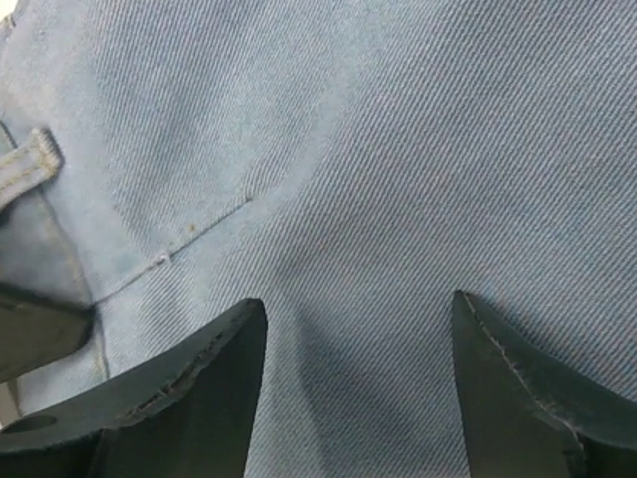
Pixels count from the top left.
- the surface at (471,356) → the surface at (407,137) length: 5.0 cm.
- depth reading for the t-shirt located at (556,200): T-shirt not visible.
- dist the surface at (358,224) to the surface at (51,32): 11.5 cm.
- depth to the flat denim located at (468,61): 12.5 cm.
